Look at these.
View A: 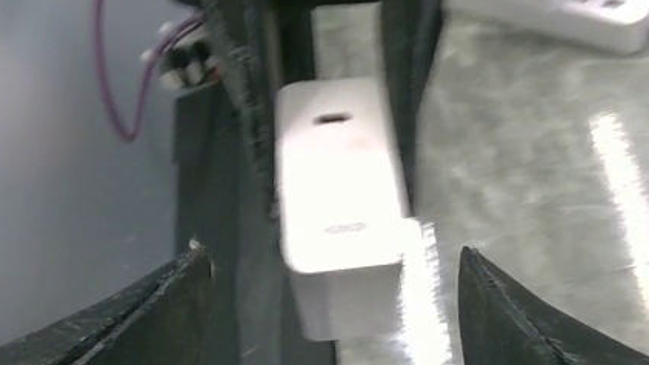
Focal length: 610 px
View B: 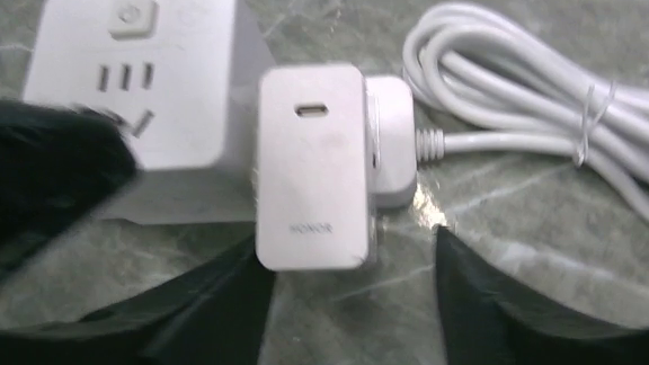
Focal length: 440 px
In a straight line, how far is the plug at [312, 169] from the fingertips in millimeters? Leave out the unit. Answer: 41
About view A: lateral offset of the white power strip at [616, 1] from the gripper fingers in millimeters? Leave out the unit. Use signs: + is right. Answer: 168
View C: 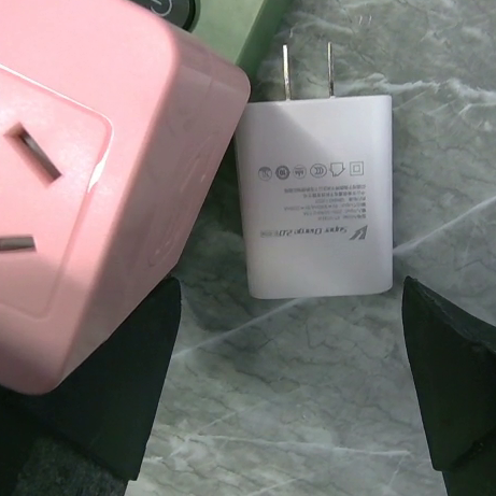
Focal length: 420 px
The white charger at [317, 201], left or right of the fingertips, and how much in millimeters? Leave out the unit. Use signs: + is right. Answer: 9
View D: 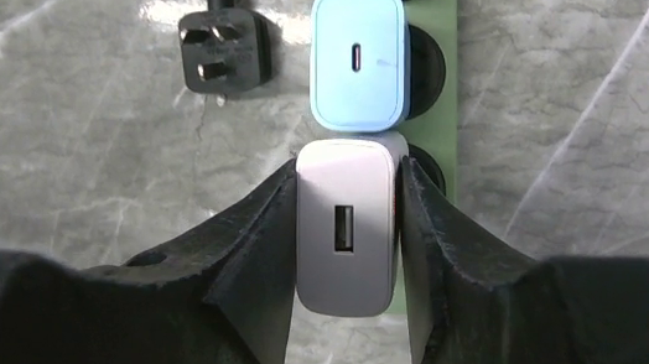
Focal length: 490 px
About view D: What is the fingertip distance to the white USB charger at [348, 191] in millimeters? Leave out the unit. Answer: 21
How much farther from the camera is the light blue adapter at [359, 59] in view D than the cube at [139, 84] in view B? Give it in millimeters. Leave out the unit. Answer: 23
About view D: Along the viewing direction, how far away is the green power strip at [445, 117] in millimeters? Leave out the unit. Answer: 183
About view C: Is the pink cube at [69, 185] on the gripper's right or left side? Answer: left
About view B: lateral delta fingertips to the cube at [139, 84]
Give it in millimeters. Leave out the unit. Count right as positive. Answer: -57
